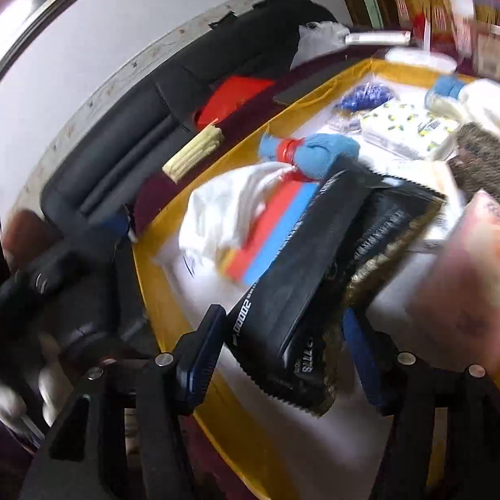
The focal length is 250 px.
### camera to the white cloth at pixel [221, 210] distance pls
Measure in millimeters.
around 156 millimeters

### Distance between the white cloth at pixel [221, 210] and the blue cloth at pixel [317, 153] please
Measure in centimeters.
around 7.4 centimeters

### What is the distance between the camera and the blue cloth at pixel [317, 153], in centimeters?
around 16.1 centimeters

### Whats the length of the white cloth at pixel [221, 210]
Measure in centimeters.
around 7.8 centimeters

